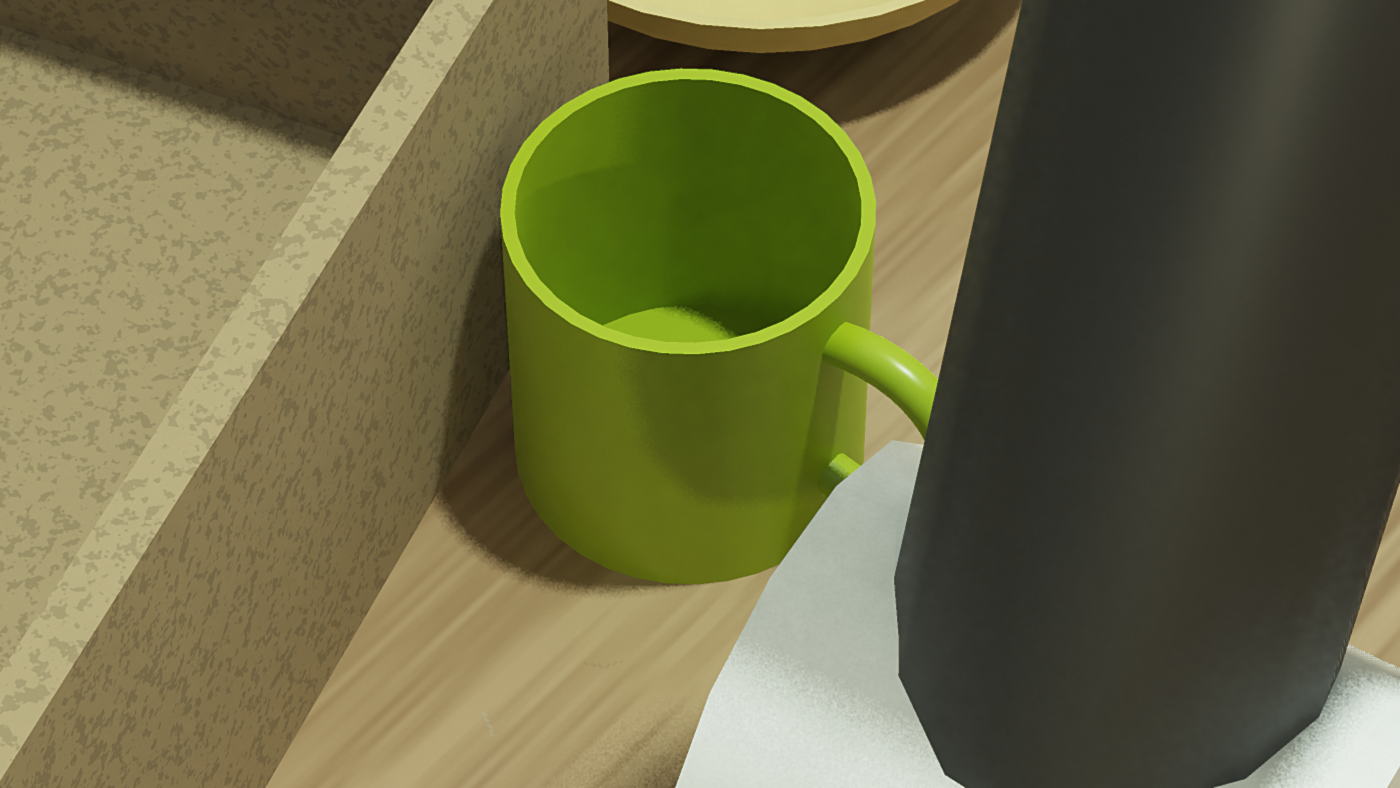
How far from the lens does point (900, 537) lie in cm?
68.7

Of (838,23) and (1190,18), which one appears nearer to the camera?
(1190,18)

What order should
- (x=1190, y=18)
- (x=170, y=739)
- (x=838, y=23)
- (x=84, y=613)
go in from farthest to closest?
(x=838, y=23) → (x=170, y=739) → (x=84, y=613) → (x=1190, y=18)

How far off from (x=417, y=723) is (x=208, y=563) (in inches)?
3.94

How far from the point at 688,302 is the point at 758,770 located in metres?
0.283

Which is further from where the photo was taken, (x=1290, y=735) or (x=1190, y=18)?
(x=1290, y=735)

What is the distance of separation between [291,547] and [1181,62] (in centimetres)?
31.6

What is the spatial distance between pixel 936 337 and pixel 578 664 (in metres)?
0.122

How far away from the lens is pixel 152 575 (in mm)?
771

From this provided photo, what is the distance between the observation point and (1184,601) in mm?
628

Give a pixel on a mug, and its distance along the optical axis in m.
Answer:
(692, 260), 0.937 m

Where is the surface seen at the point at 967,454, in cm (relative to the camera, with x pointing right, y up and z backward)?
(4.2, -0.9, -63.9)

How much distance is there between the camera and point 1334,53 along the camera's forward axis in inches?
22.26

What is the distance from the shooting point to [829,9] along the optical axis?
1007 mm

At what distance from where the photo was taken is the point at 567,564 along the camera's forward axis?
2.983ft

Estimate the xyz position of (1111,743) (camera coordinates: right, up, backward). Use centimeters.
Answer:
(6.5, -5.5, -64.8)

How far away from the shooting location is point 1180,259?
59.0 cm

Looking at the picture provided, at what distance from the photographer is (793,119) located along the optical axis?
0.887 meters
